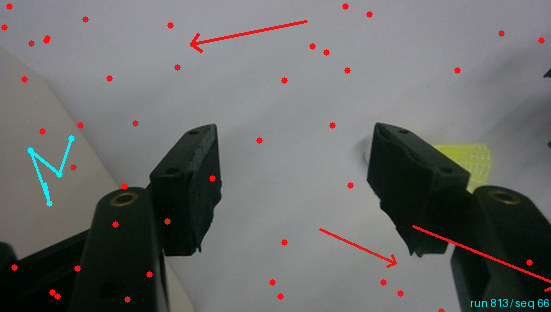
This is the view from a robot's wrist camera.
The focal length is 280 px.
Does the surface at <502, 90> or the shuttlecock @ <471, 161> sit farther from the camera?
the surface at <502, 90>
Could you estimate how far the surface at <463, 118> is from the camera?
26.7 centimetres
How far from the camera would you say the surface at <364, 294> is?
22.5 centimetres
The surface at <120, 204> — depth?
7.0 centimetres
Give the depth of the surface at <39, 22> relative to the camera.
22.0 centimetres
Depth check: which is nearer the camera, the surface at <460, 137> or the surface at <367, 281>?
the surface at <367, 281>
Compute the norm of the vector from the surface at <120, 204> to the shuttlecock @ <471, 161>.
22.1 centimetres
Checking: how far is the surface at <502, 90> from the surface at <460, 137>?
7.3 centimetres
